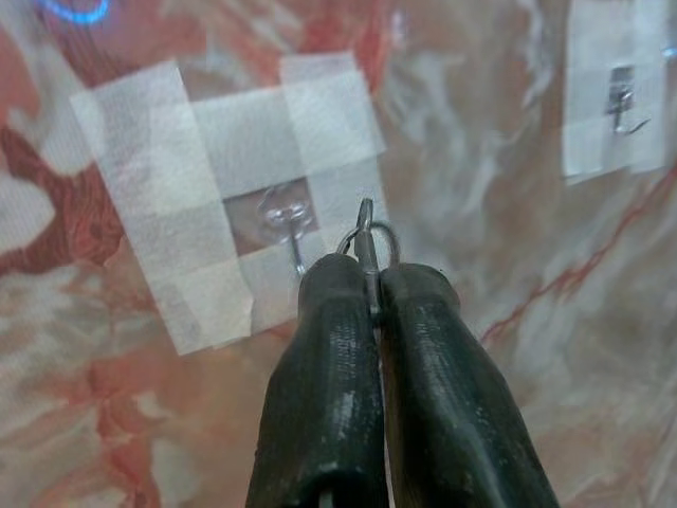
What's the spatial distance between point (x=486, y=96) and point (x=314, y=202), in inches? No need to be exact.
4
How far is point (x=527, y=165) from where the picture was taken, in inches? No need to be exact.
9
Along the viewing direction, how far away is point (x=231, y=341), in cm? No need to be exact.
18
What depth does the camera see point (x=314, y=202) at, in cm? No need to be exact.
18
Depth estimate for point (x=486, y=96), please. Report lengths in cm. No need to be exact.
21
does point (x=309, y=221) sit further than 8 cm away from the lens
Yes
